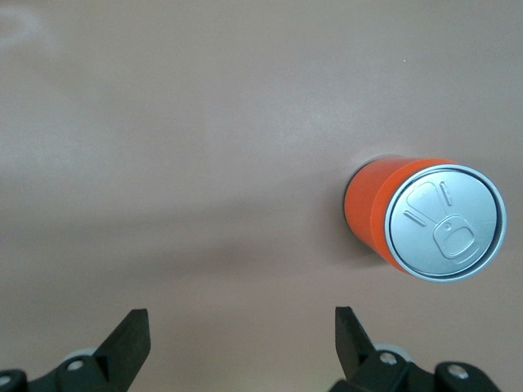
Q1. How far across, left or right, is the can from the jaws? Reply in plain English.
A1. About 23.9 cm right.

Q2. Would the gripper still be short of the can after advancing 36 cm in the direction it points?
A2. No

